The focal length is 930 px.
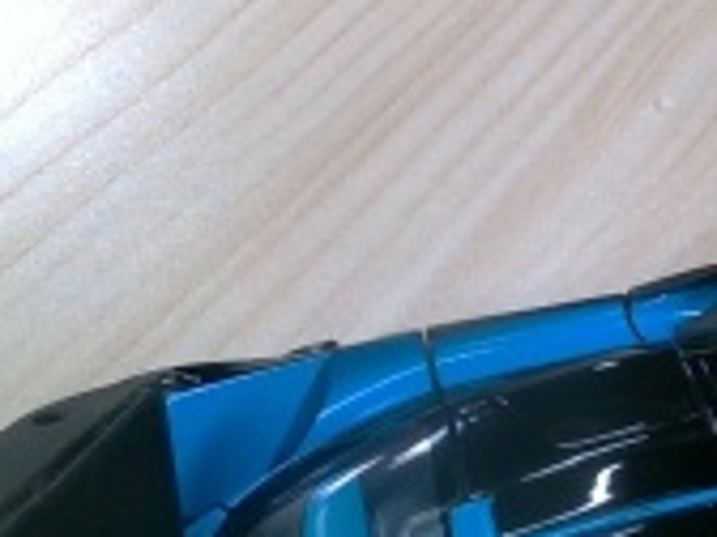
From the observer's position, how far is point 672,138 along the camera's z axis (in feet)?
0.489

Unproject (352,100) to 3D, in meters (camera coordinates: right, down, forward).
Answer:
(0.000, -0.028, 0.162)

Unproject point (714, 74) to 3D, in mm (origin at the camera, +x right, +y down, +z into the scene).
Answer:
(62, -34, 155)

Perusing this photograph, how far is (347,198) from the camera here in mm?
151

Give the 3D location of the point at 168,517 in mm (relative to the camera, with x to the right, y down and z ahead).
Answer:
(-17, 22, 86)

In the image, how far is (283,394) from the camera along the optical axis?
0.106 m

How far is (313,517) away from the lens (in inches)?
3.81

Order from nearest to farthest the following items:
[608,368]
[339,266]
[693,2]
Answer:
[608,368] → [339,266] → [693,2]

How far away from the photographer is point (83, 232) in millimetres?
154

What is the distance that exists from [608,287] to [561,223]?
0.013m

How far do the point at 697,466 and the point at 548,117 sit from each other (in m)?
0.084

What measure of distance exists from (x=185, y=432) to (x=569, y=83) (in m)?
0.093

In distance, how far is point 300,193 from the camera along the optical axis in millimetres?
153

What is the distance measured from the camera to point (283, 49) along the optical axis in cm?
17.0

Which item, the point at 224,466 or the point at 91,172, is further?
the point at 91,172

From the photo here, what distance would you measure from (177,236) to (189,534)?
6.3 centimetres

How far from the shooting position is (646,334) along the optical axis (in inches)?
4.03

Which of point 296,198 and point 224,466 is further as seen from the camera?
point 296,198

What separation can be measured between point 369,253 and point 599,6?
2.58 inches

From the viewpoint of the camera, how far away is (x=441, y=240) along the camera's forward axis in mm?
144

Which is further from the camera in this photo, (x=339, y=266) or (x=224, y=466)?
(x=339, y=266)

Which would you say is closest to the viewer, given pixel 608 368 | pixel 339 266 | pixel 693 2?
pixel 608 368
